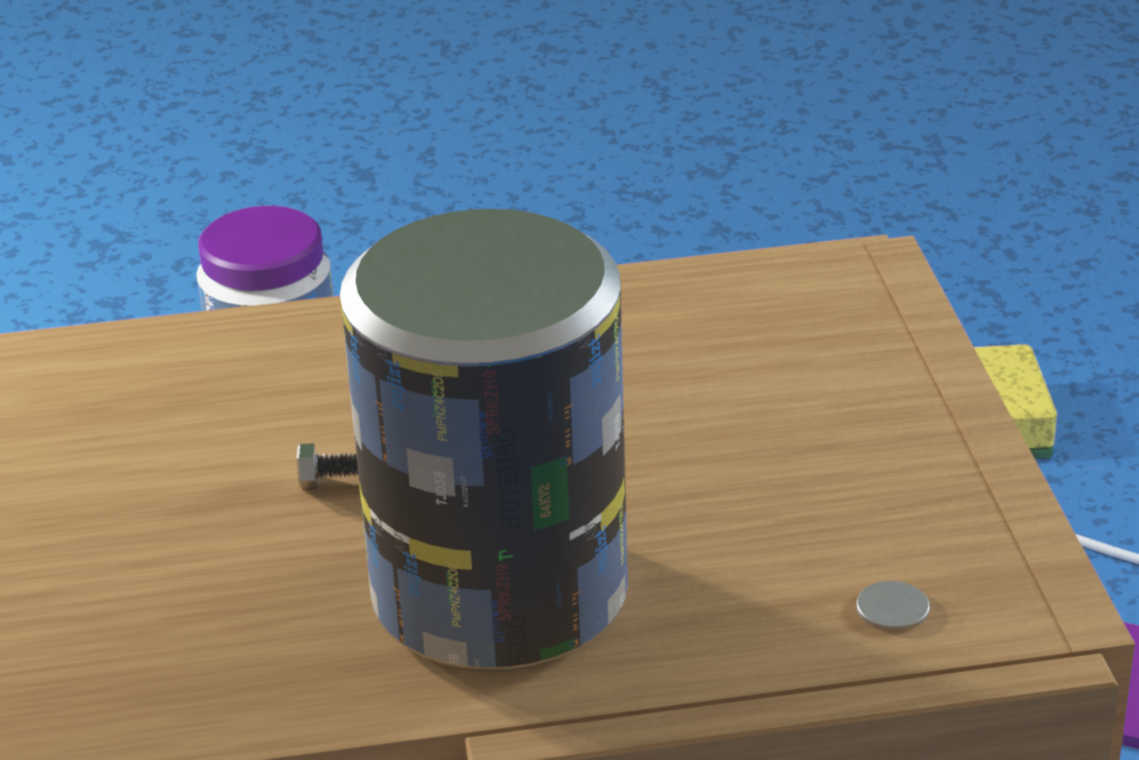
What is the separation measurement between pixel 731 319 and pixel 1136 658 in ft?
1.131

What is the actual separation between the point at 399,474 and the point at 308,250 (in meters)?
0.542

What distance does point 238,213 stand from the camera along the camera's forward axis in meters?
1.196

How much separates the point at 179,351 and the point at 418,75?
0.774 meters

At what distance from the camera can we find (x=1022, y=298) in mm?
1317

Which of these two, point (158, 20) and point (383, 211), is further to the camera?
point (158, 20)

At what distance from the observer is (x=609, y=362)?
0.634 meters

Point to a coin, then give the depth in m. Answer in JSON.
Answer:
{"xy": [892, 606], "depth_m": 0.685}

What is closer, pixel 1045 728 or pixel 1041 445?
pixel 1045 728

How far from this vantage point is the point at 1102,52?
1554 millimetres

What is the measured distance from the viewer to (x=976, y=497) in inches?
28.71

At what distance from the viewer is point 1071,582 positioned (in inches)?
27.33

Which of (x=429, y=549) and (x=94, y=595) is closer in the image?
(x=429, y=549)

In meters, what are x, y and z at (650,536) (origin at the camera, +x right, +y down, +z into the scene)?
(0.024, 0.046, 0.719)

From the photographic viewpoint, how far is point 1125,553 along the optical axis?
1.125m

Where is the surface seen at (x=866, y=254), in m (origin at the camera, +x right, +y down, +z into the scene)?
(0.104, -0.044, 0.847)

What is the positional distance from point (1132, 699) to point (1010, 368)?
8.86 inches

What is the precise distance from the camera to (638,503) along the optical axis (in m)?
0.733
